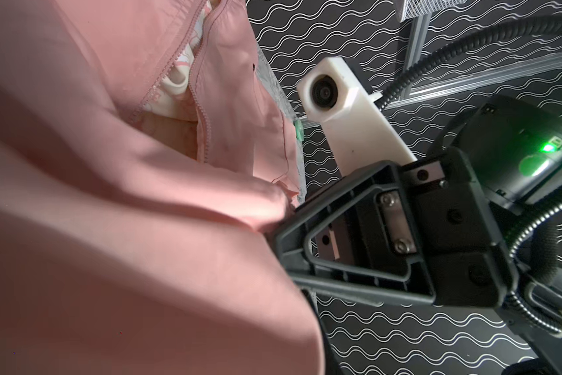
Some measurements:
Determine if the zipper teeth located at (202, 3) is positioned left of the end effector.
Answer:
yes
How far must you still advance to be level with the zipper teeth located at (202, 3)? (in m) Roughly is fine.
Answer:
0.18 m
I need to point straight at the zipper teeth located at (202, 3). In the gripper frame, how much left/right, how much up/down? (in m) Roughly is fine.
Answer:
0.07 m left; 0.12 m up
